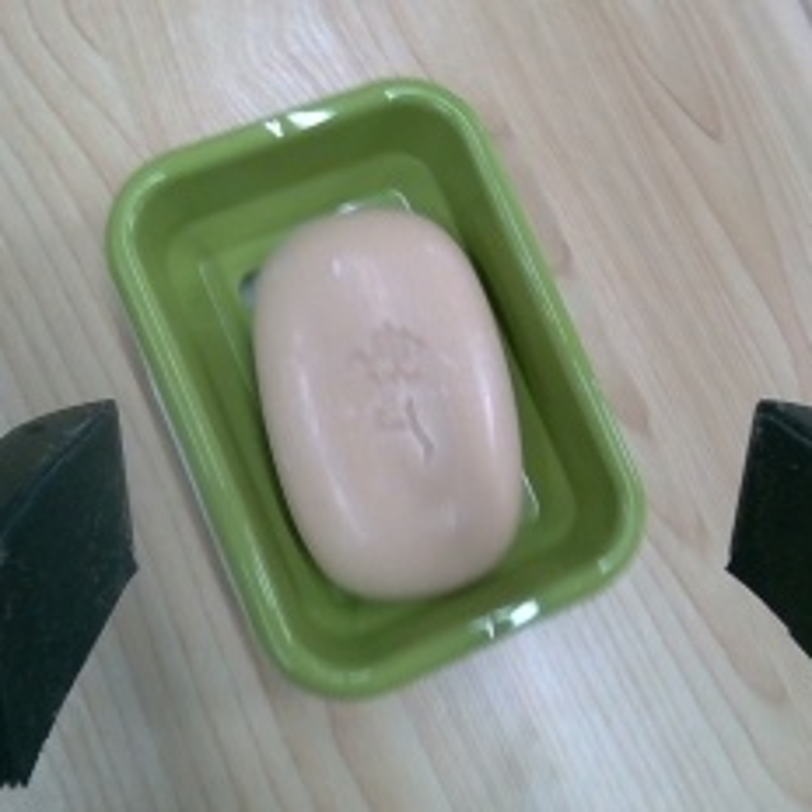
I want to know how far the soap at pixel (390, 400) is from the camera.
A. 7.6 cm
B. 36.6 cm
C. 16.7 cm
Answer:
C. 16.7 cm
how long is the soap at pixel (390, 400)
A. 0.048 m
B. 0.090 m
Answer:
B. 0.090 m
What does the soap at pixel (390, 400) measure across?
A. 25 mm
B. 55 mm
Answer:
B. 55 mm
